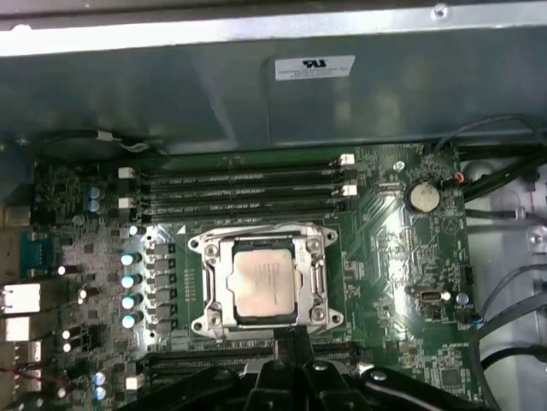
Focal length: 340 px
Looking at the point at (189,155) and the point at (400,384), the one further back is the point at (189,155).
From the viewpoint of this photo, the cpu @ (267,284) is 22 cm away.
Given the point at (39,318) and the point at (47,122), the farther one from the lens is the point at (39,318).
